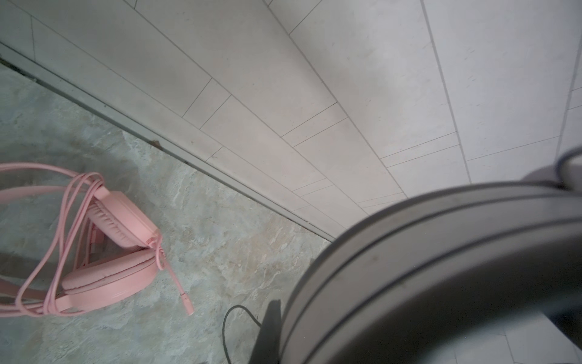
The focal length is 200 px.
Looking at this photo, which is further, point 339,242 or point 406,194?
point 406,194

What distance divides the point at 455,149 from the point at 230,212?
49.6 centimetres

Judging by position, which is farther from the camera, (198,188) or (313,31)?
(198,188)

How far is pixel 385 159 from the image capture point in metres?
0.44

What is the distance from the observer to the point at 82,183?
27.5cm

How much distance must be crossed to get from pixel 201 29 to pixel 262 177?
0.34m

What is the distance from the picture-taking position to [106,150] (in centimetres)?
36.3

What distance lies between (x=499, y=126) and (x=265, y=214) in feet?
1.69

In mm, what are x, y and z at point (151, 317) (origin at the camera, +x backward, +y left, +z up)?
(-353, 225, -200)

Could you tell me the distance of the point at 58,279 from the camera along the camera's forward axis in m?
0.24

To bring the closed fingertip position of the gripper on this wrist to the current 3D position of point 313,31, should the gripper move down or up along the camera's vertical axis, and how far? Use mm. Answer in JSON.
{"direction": "up", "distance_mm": 242}

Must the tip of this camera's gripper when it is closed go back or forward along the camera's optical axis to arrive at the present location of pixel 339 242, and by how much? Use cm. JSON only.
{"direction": "back", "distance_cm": 2.0}

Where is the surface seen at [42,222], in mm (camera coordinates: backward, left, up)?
(-289, 341, -37)

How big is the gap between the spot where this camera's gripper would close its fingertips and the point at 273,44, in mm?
300

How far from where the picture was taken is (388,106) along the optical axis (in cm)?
33.2

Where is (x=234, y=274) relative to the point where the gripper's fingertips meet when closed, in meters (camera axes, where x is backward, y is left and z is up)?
(-0.390, 0.111, -0.129)

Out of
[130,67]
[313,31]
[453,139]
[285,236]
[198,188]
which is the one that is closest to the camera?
[313,31]

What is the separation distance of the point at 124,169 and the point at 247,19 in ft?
1.05

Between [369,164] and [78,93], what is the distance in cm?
57.7

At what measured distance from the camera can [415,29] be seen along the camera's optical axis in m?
0.24

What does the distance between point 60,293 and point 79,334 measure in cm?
7.2

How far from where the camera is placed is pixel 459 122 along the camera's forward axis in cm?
33.7

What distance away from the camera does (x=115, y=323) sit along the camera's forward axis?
0.32m

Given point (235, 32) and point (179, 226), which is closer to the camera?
point (235, 32)

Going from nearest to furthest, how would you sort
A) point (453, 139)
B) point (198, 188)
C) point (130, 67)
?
point (130, 67), point (453, 139), point (198, 188)

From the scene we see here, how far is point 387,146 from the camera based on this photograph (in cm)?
40.6

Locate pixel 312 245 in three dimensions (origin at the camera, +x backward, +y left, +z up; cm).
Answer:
(-73.5, -11.5, -17.6)
